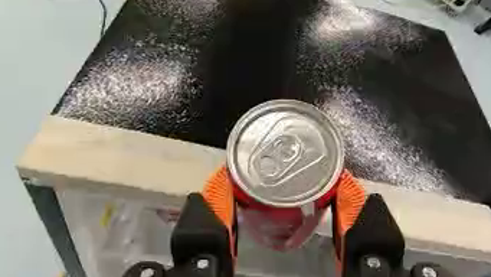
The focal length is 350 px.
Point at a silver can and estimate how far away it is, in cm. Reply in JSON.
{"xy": [287, 153], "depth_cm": 17.7}
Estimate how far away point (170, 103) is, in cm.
31.4
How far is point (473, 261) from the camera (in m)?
0.360
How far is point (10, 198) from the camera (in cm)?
93.1
